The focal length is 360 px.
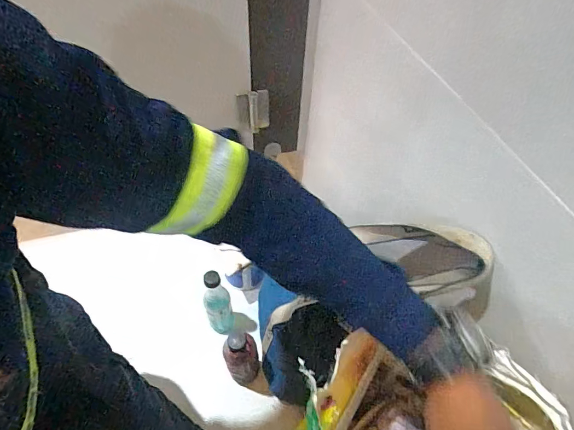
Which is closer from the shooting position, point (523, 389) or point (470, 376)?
point (470, 376)

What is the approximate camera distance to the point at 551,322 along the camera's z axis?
1.145ft

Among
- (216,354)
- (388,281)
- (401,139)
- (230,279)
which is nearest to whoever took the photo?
(388,281)

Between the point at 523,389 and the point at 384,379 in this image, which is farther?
the point at 384,379

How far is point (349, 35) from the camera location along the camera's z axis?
55.4cm

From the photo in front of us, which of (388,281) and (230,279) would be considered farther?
(230,279)

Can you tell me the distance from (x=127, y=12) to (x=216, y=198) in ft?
2.193

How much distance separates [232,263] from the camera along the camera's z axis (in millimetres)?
778

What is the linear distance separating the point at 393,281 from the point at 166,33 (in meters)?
0.683

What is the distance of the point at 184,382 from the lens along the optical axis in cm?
74.3

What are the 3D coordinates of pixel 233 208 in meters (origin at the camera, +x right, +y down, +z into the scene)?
(-0.051, -0.006, 0.348)

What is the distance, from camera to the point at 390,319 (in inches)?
14.23

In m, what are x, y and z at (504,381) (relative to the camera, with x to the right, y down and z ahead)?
(0.220, 0.169, 0.370)

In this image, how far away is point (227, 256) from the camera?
77.6 centimetres

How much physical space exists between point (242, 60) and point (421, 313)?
60.7 cm

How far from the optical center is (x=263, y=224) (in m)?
0.354

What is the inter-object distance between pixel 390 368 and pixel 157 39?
30.10 inches

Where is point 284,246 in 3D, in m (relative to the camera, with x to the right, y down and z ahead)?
(-0.003, 0.031, 0.360)

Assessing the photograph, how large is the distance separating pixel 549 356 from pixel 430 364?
150mm

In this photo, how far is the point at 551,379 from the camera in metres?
0.348

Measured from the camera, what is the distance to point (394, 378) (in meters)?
0.518

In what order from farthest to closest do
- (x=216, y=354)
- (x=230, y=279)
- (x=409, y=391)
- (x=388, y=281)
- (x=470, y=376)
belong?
1. (x=230, y=279)
2. (x=216, y=354)
3. (x=409, y=391)
4. (x=388, y=281)
5. (x=470, y=376)

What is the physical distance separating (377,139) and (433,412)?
451 millimetres
